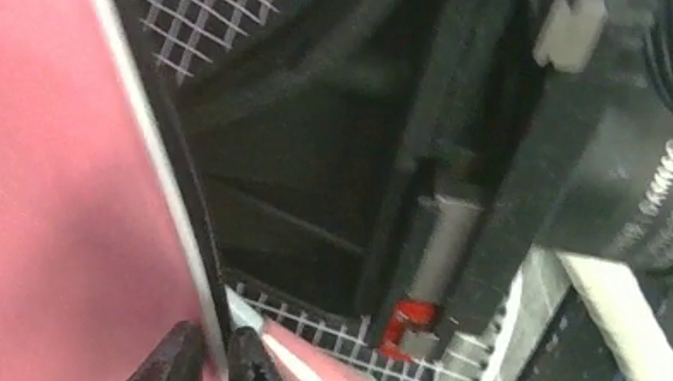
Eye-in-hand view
Relative to the camera, point (349, 95) sits at a depth of 14.5 cm.
From the lens, point (440, 30) is about 12.3 cm away.
Judging by eye, point (371, 150) is 15.3 cm from the camera.
The depth of point (97, 170) is 14.3 cm.
The segment joining point (349, 95) and point (97, 170) has a length of 5.1 cm.
